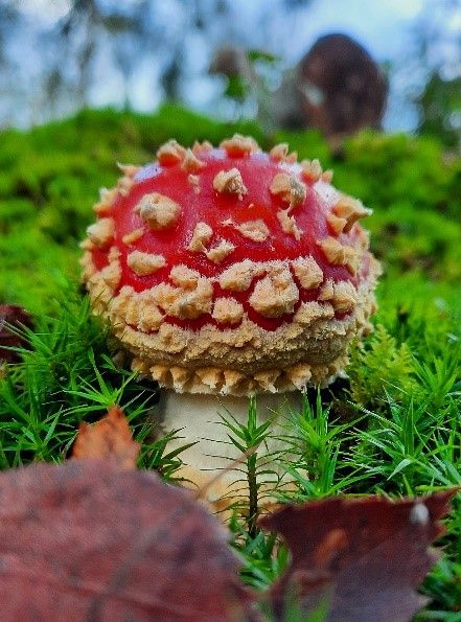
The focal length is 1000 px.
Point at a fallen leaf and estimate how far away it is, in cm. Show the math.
Position in the image: (108, 440)
Endpoints: (76, 436), (139, 445)
Span in the image = sqrt((139 - 76)^2 + (445 - 436)^2) = 64 px
True span: about 1.1 cm
Distance = focal length * true span / span in the image = 1000 * 1.1 / 64 = 17.2 cm
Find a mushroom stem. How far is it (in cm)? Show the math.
Position in the image: (215, 433)
Endpoints: (168, 444), (300, 407)
Span in the image = sqrt((300 - 168)^2 + (444 - 407)^2) = 137 px
True span: about 2.9 cm
Distance = focal length * true span / span in the image = 1000 * 2.9 / 137 = 21.2 cm
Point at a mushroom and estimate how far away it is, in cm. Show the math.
Position in the image: (230, 279)
Endpoints: (221, 144), (227, 461)
Span in the image = sqrt((227 - 221)^2 + (461 - 144)^2) = 317 px
True span: about 6.4 cm
Distance = focal length * true span / span in the image = 1000 * 6.4 / 317 = 20.2 cm
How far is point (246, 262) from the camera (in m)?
0.199
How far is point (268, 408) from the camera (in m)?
0.212
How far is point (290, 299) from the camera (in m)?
0.197
